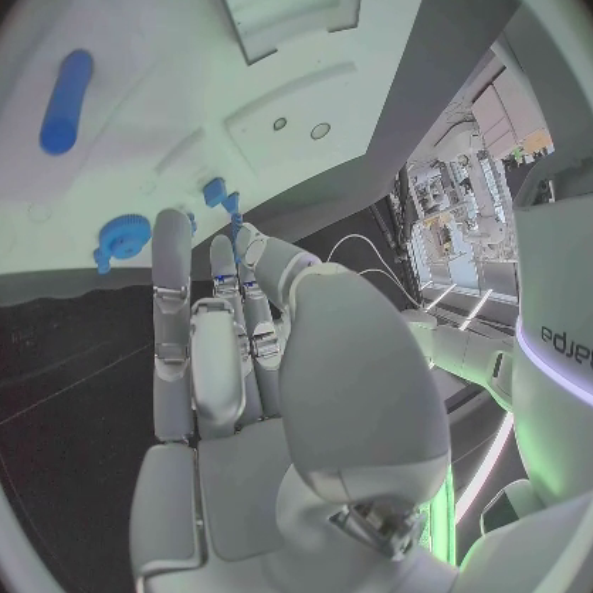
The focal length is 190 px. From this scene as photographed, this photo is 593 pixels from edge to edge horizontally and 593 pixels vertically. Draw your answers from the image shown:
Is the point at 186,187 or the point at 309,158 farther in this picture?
the point at 309,158

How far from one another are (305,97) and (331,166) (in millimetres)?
156

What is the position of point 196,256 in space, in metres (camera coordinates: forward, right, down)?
(0.369, -0.211, -0.069)

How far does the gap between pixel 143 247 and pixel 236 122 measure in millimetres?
207

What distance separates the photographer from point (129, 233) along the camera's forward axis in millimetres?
156

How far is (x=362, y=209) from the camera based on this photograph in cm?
64.7

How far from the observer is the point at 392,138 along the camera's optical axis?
0.805 ft

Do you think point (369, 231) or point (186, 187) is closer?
point (186, 187)

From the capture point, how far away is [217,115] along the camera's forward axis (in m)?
0.113

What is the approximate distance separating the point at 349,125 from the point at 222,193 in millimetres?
158

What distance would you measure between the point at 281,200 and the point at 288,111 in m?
0.190

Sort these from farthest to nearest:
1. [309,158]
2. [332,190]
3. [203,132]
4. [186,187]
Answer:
[332,190], [309,158], [186,187], [203,132]

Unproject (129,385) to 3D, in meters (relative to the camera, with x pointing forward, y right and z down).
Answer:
(0.528, -0.630, 0.264)

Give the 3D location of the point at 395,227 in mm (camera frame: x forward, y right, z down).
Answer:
(703, 402, -227)

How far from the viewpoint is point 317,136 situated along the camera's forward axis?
185 mm

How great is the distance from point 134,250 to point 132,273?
0.469ft

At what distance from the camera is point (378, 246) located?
688 mm

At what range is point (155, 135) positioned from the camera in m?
0.097

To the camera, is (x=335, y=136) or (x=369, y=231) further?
(x=369, y=231)

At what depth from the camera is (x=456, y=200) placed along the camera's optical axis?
237.0 cm

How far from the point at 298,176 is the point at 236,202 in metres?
0.102

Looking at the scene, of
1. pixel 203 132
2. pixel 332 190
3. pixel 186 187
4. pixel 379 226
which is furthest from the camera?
pixel 379 226

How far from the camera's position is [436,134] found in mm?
1513
